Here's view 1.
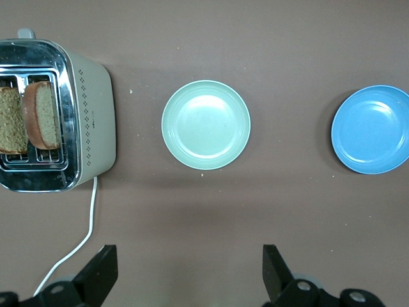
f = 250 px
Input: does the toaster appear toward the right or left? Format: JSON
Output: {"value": "left"}
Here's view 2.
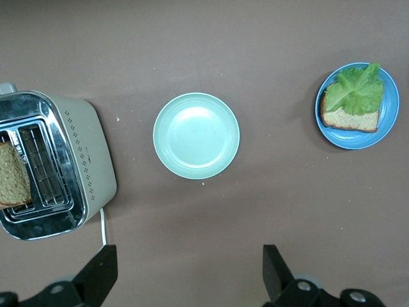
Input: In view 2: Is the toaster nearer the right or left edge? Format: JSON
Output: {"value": "left"}
